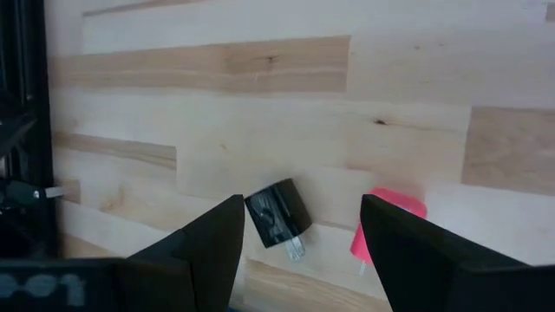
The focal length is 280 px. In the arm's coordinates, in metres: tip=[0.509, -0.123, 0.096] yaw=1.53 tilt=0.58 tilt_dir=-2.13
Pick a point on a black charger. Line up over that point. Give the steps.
Black charger: at (277, 217)
Where the gripper would land: (363, 177)
Error right in the image: about -0.047 m
Error up in the image: about -0.026 m
Image right, in the arm's axes = (cos(yaw), sin(yaw)) = (cos(1.53), sin(1.53)) = (0.041, 0.999)
Image up, in the arm's axes = (-sin(yaw), cos(yaw)) = (-0.999, 0.041)
Move = error right * image right + error up * image up = -0.047 * (0.041, 0.999) + (-0.026) * (-0.999, 0.041) = (0.024, -0.048) m
Goal = tip + move = (0.509, -0.123) + (0.024, -0.048) = (0.533, -0.171) m
Distance to move = sqrt(0.024^2 + (-0.048)^2) = 0.054 m
Already lined up (within 0.02 m)? 0.054 >= 0.02, so no
